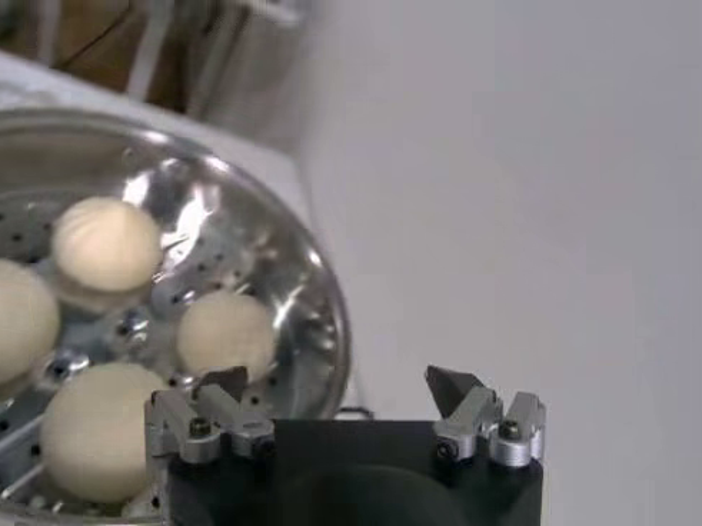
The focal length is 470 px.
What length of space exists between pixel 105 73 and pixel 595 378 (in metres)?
2.334

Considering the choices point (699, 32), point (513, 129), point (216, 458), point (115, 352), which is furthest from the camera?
point (513, 129)

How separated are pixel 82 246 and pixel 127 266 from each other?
33mm

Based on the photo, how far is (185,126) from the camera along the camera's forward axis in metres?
0.786

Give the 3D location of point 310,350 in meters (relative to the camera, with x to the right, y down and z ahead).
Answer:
(-0.032, 0.068, 0.362)

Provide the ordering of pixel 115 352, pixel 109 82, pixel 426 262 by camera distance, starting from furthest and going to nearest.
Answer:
pixel 109 82
pixel 426 262
pixel 115 352

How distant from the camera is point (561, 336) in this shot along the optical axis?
1.347 ft

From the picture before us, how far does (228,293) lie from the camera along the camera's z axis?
0.353 m

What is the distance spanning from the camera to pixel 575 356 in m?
0.397

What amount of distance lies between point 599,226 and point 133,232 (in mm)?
374

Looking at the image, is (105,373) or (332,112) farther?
(332,112)

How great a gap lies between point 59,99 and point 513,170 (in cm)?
62.7

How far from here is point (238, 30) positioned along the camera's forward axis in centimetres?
149.0

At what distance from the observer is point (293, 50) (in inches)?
41.67

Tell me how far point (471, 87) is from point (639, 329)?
0.336 meters

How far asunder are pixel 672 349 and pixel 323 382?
0.805 feet

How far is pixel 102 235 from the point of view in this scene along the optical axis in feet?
1.049

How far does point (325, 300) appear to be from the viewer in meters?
0.362

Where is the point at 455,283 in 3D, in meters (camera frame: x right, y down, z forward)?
(0.113, 0.023, 0.521)

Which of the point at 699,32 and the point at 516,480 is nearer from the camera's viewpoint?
the point at 516,480

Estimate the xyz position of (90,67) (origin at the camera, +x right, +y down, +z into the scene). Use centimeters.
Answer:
(-117.9, -88.3, 202.7)

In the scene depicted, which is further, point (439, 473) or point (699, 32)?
point (699, 32)

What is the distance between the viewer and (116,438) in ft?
0.787
